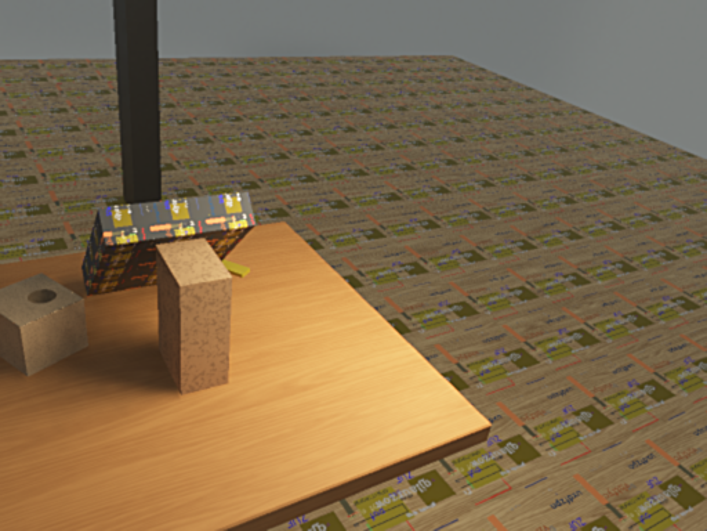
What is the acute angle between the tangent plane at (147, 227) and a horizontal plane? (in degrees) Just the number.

44

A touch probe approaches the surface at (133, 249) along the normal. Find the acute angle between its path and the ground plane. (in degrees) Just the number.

44

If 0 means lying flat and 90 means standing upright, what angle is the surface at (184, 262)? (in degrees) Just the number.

0

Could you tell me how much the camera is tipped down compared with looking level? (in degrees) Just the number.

30

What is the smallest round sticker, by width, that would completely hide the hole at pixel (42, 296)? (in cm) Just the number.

3

